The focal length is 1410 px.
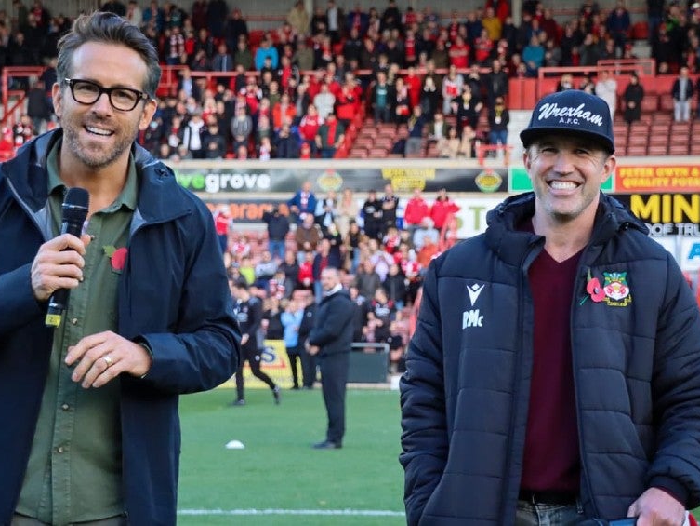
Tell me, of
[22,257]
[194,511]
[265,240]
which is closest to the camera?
[22,257]

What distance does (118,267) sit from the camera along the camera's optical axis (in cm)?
380

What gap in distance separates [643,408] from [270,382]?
18.5 meters

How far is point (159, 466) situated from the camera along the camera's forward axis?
3783 mm

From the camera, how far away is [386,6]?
42178mm

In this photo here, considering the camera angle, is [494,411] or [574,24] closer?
[494,411]

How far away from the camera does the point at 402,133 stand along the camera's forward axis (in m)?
35.4

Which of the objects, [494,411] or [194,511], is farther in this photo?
[194,511]

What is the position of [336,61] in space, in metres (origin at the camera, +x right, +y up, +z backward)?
(-0.38, 5.44, -38.16)

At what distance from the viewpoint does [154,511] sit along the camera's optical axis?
3736 millimetres

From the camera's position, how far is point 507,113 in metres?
33.7

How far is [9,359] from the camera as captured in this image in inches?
144

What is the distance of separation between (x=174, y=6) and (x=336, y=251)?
44.5 feet

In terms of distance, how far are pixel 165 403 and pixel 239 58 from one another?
36.1 m

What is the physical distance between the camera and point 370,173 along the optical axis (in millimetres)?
32874

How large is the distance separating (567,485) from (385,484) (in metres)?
9.06

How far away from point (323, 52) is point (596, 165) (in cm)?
3476

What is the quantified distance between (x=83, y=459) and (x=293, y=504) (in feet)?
26.3

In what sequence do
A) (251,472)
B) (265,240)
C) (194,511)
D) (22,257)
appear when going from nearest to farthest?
(22,257) → (194,511) → (251,472) → (265,240)

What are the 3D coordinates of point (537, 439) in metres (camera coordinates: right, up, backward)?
(0.53, -0.50, -3.99)

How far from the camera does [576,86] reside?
3431cm

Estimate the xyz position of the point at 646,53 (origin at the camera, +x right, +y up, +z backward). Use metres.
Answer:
(8.15, 5.75, -38.99)
